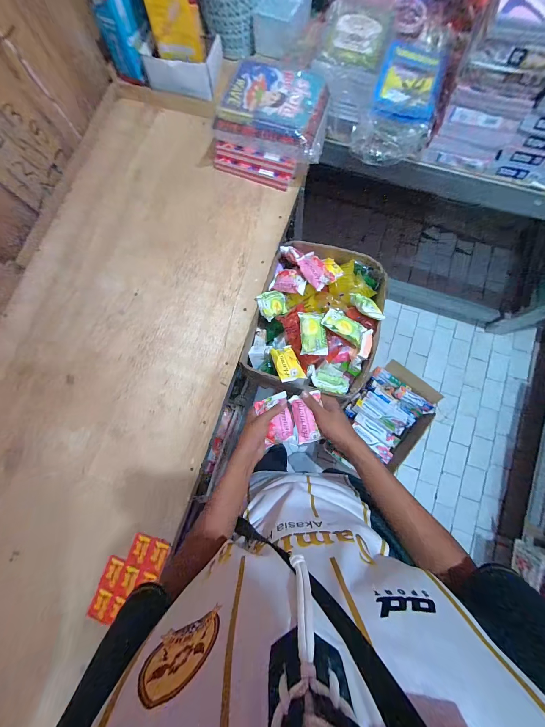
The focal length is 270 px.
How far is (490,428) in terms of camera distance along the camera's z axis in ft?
4.32

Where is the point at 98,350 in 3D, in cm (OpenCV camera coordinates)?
(-41.7, -3.1, 65.6)

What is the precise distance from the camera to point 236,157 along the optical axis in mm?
701

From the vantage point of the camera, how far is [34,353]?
65.9 cm

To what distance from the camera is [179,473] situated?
0.60 meters

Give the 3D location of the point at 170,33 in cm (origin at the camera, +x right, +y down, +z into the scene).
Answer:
(-25.1, -81.2, 67.4)

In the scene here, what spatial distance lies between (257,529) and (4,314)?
0.80 m

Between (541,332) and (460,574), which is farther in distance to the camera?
(541,332)

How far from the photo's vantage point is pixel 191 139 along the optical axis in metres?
0.77

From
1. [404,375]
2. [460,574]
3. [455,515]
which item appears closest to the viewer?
[460,574]

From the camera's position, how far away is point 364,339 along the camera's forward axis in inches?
25.60

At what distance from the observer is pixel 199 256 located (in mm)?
703

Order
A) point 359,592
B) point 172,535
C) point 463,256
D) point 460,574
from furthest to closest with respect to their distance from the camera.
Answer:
point 463,256, point 172,535, point 460,574, point 359,592

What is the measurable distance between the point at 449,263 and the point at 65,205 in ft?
5.63

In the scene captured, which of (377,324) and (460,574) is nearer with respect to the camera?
(460,574)

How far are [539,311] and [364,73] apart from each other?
127.2cm

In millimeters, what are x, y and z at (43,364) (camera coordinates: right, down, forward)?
(-543, 2, 650)

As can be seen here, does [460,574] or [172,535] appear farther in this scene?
[172,535]

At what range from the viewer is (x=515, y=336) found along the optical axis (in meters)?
1.39

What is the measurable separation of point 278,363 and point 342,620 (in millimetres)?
471

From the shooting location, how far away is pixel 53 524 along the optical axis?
59.1 centimetres

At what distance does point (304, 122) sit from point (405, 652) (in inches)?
33.77

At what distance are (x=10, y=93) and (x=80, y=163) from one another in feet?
0.55
